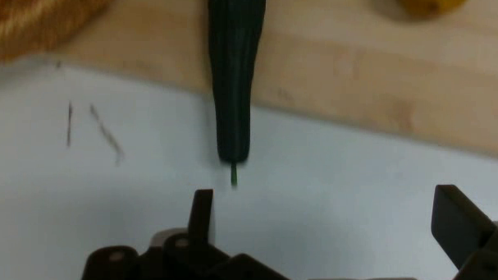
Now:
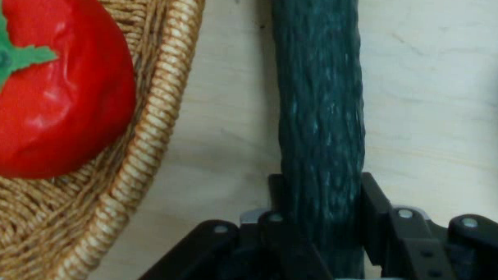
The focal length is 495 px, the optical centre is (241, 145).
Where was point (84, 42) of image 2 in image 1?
out of view
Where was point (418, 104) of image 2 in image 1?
out of view
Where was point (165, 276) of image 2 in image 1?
on the gripper
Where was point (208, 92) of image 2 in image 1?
out of view
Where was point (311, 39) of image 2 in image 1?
out of view
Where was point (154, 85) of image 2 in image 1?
out of view
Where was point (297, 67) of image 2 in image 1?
out of view
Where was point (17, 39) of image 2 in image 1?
out of view
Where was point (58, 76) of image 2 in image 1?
out of view
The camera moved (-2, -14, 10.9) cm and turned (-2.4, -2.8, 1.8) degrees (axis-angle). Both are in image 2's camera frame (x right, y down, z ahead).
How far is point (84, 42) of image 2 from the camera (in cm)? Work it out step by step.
In image 1: out of view, so can't triangulate
Depth ≈ 18.0 cm
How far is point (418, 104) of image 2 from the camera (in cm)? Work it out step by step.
In image 1: out of view, so can't triangulate
Depth ≈ 22.3 cm
